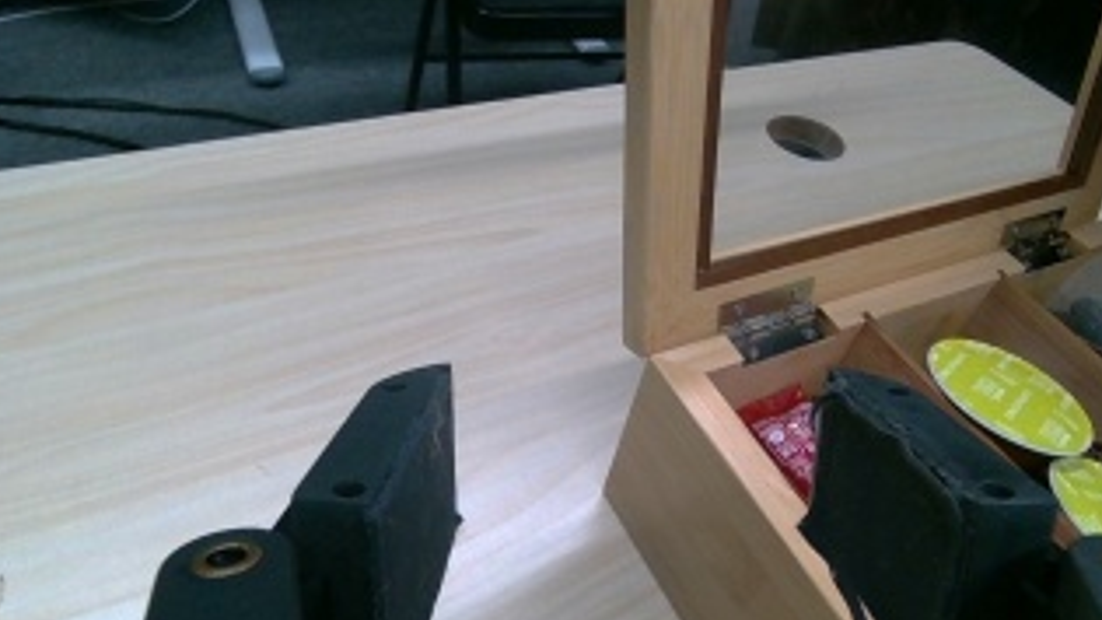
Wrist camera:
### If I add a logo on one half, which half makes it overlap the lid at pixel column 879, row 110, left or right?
right

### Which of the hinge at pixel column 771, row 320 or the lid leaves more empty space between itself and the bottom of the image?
the lid

